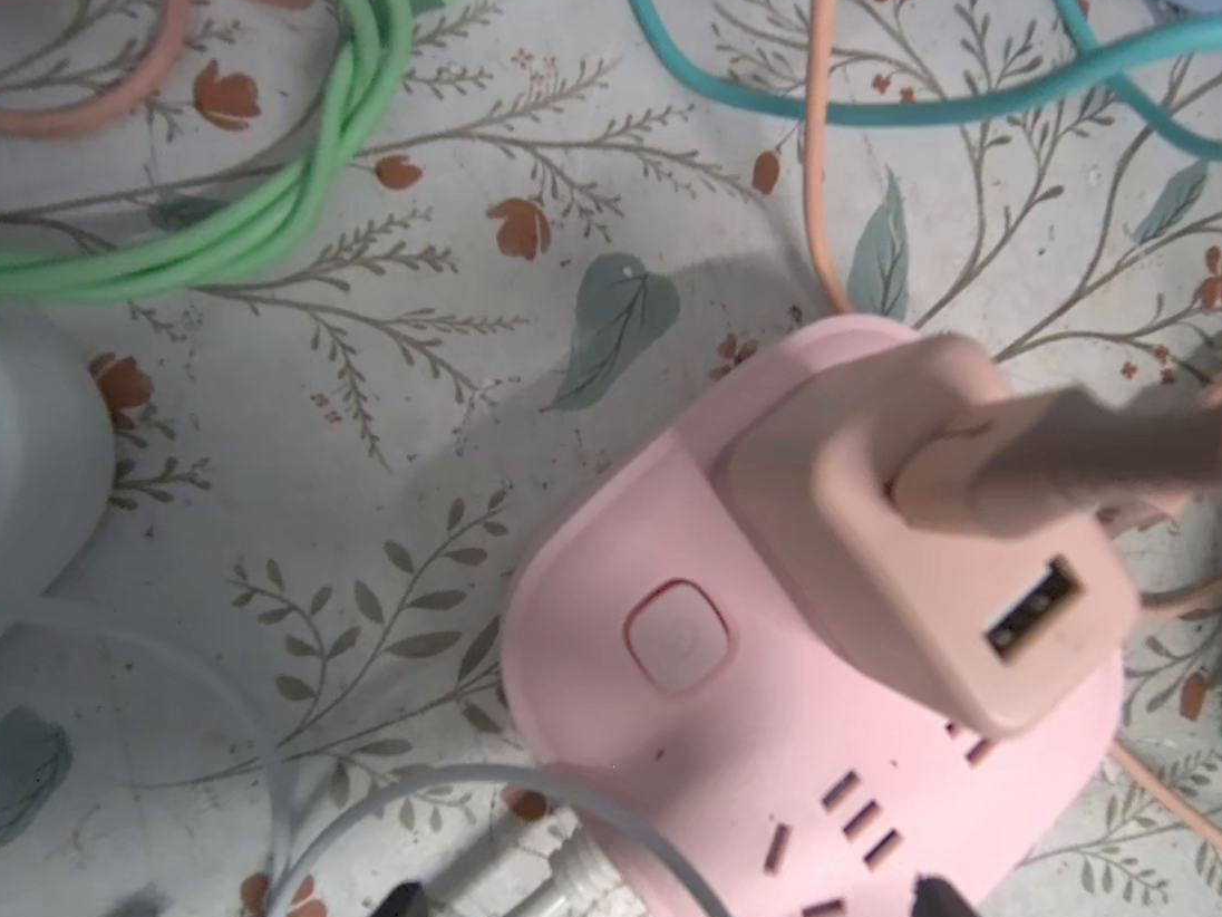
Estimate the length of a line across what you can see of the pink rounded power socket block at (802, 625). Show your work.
True size ≈ 9.8 cm
Endpoints: (637, 453), (1023, 855)
Apparent size = √((1023 − 637)² + (855 − 453)²) = 557 px
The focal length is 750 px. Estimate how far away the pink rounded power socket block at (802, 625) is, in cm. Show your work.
Distance = focal length × true size / apparent size = 750 × 9.8 / 557 = 13.2 cm
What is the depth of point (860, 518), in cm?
8.0
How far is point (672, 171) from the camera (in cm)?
15.4
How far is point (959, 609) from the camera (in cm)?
8.2
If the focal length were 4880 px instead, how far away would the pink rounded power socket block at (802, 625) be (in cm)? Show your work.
Distance = focal length × true size / apparent size = 4880 × 9.8 / 557 = 85.9 cm
